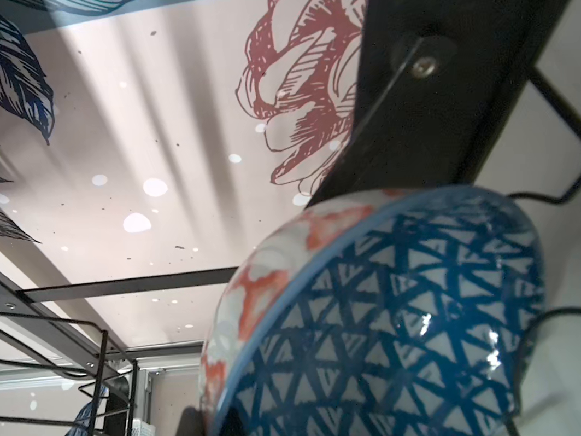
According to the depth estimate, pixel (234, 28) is 22.6 cm from the camera.
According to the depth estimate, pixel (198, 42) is 23.0 cm from the camera.
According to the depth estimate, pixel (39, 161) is 28.2 cm from the camera.
